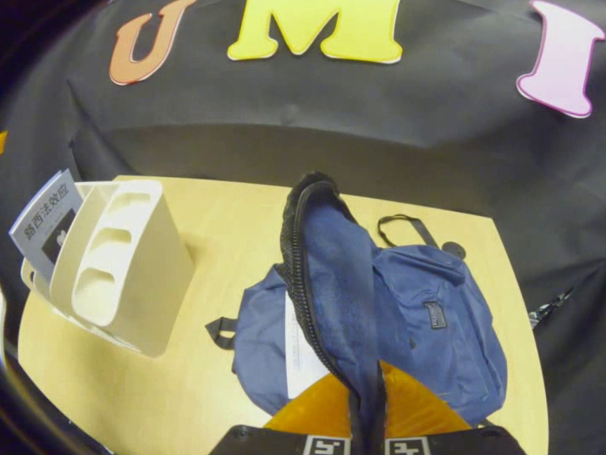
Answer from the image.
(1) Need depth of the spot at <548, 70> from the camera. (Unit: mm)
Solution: Approximately 220 millimetres
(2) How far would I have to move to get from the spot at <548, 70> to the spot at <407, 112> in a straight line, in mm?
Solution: Approximately 262 millimetres
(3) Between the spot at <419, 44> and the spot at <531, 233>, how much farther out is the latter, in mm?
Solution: Approximately 139 millimetres
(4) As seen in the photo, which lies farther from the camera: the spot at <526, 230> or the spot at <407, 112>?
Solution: The spot at <526, 230>
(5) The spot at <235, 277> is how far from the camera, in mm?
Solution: Approximately 403 millimetres
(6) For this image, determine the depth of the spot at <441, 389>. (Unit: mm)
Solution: Approximately 228 millimetres
